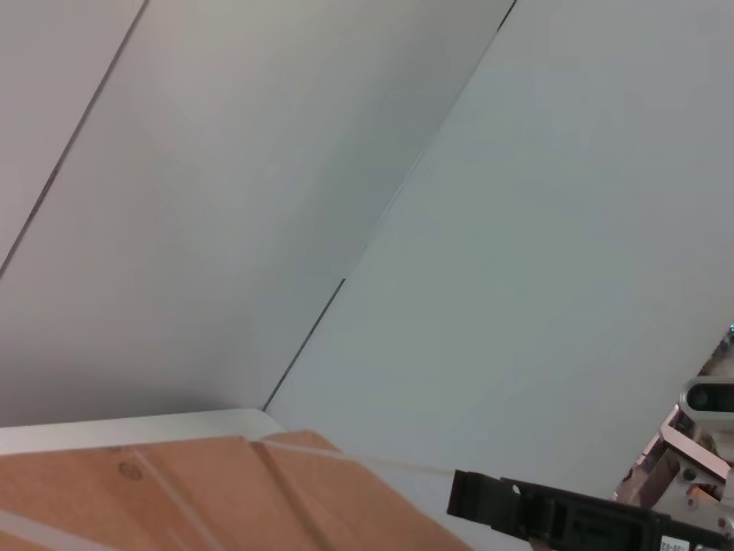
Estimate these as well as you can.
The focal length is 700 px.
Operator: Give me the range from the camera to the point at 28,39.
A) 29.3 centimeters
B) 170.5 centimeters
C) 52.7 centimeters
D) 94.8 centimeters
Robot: C) 52.7 centimeters
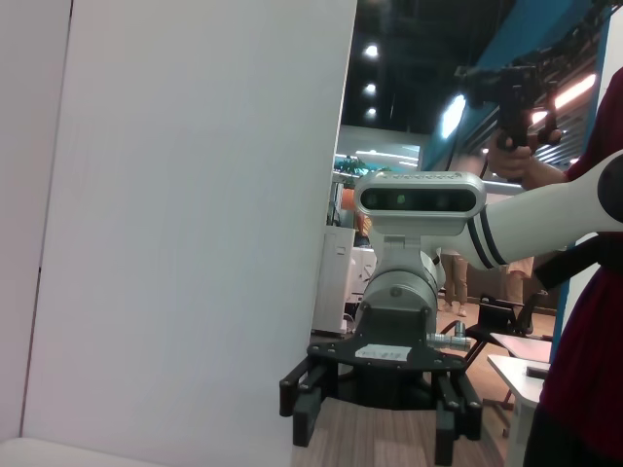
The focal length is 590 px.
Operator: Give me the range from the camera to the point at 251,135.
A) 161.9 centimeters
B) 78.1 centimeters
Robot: B) 78.1 centimeters
